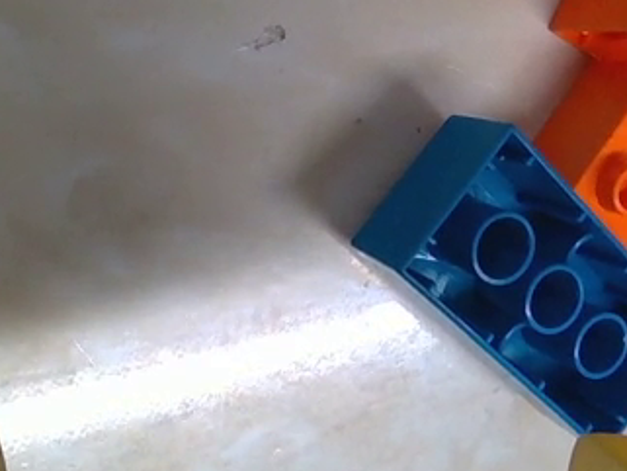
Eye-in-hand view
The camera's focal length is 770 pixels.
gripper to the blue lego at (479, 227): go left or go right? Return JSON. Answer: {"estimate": "right"}
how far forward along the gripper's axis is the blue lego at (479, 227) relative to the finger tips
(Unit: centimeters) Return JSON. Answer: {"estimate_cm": 4.6}
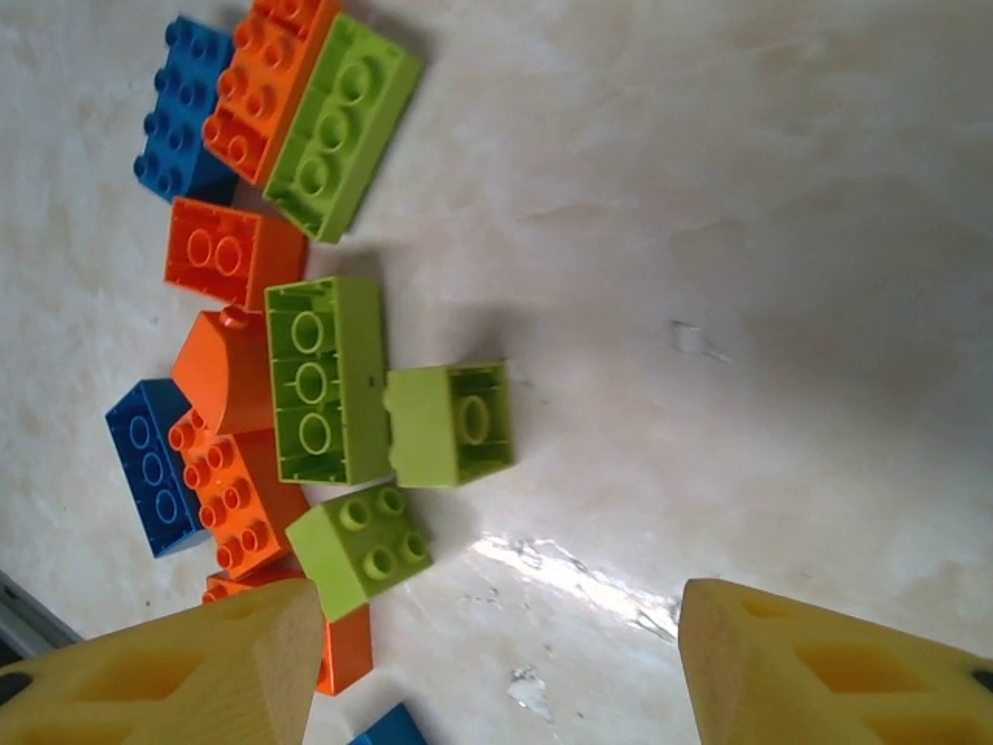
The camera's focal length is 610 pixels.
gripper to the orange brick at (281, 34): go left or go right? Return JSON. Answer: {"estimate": "left"}
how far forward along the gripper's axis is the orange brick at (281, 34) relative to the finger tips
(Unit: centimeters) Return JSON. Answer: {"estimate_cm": 15.2}
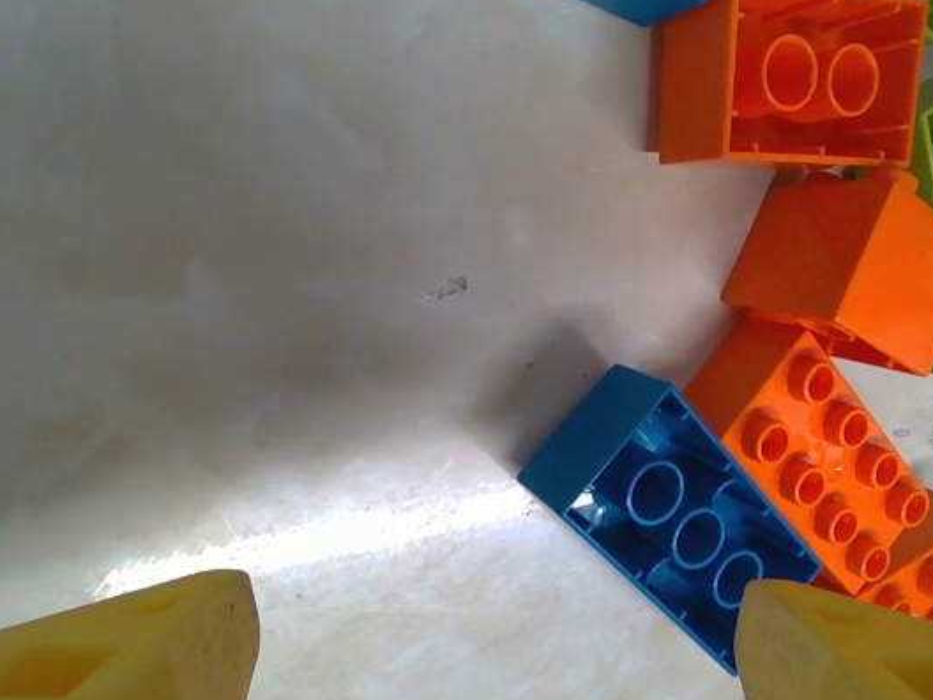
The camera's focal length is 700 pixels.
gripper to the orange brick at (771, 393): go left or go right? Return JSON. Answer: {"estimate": "right"}
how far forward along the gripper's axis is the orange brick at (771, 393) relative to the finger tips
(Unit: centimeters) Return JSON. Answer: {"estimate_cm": 5.7}
